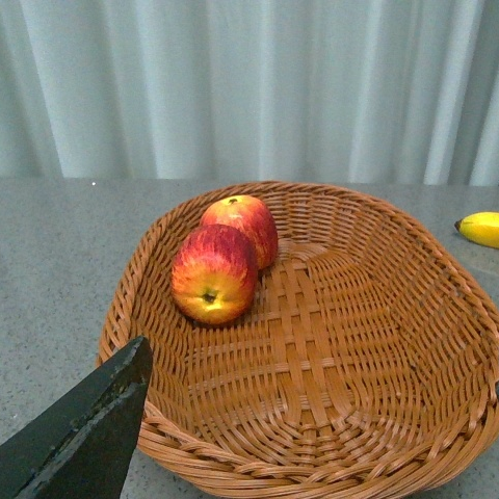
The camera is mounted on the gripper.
For the fingers to line up with the streaked apple, the hand should shift 6 cm to the left.
